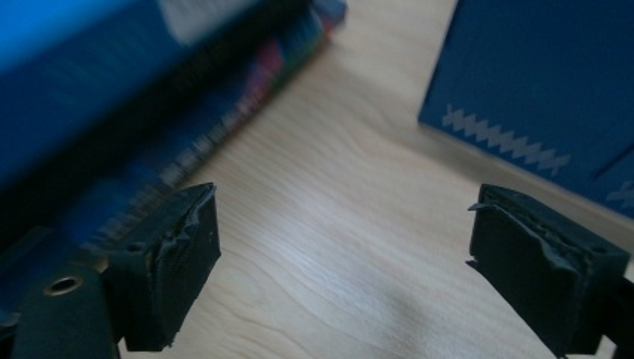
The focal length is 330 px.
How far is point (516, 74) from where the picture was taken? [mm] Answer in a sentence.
Its depth is about 138 mm.
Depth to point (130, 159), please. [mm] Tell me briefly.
Depth: 140 mm.
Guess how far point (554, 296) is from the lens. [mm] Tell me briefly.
About 67 mm from the camera.
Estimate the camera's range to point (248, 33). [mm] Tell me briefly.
Estimated at 165 mm.
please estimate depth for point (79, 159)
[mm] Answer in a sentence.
That's 123 mm.
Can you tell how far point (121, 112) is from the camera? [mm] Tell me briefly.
Maybe 128 mm.
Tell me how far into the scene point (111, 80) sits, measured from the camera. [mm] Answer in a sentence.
Its depth is about 117 mm.
